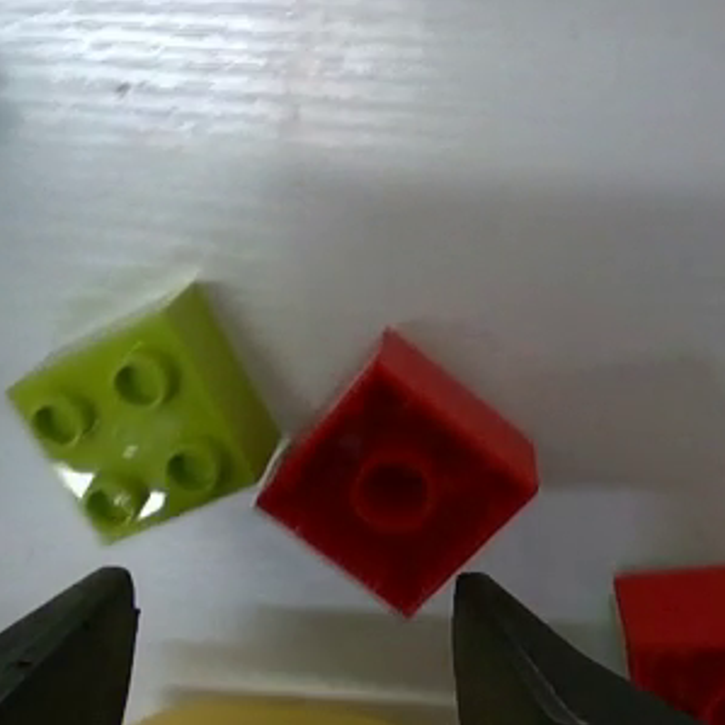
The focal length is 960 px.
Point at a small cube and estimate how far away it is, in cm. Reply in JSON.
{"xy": [410, 471], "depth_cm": 14.9}
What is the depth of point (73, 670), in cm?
11.5
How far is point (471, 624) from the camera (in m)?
0.13
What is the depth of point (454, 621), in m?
0.15
